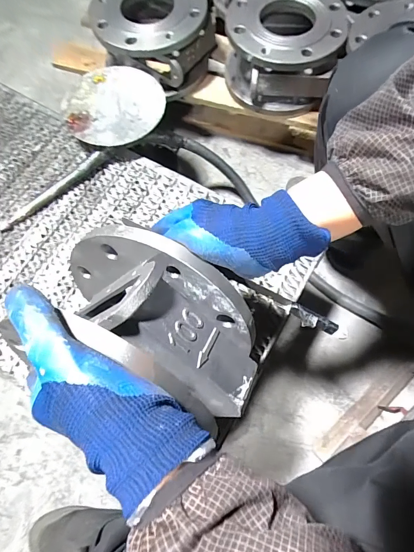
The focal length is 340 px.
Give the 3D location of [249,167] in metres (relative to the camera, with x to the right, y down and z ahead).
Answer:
(0.100, -0.256, 0.812)

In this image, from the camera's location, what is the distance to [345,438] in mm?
578

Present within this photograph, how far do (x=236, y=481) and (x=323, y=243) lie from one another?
0.597 feet

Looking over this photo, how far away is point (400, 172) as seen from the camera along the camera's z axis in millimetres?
233

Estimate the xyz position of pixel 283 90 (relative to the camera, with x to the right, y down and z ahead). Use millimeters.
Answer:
(144, -347, 643)

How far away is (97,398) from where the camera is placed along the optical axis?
0.189 m

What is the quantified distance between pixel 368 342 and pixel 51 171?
0.654 metres

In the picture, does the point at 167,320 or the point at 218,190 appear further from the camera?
the point at 218,190

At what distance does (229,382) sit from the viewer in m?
0.291

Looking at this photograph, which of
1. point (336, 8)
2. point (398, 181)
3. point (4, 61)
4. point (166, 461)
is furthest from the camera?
point (4, 61)

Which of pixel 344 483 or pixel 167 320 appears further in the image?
pixel 344 483

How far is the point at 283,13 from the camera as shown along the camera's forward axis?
667 mm

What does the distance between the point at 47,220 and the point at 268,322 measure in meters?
0.377

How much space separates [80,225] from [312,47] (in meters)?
0.493

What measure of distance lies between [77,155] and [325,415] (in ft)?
2.076

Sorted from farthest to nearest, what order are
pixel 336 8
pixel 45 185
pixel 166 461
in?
pixel 336 8, pixel 45 185, pixel 166 461

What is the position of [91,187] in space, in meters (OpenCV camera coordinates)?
(-0.189, -0.144, 0.563)

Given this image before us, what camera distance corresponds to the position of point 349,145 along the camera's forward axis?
0.834ft

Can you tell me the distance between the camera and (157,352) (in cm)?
27.5

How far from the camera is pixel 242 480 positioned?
7.16 inches

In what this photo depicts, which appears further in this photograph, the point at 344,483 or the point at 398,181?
the point at 344,483

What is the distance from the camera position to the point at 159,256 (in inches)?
11.49

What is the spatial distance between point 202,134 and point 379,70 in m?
0.582
